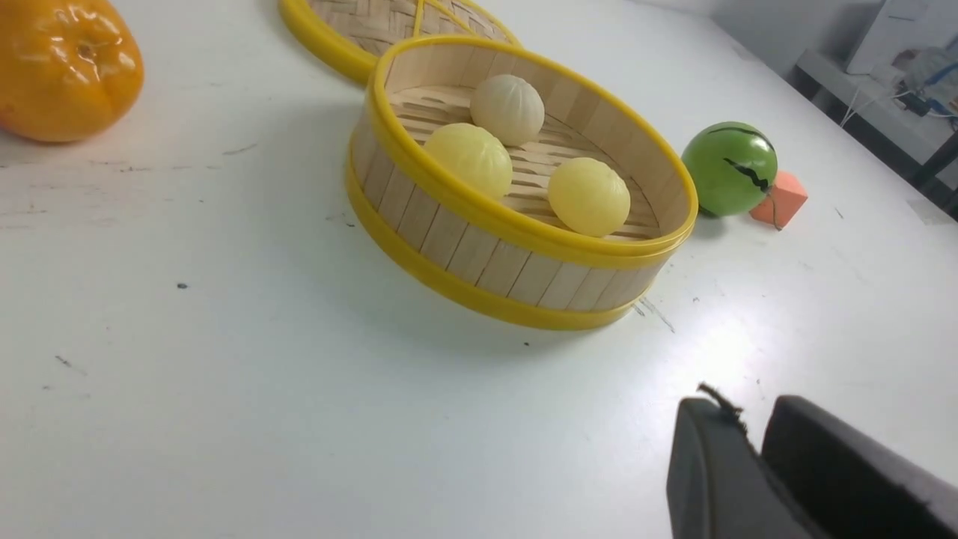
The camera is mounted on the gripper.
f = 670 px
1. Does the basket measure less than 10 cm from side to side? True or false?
false
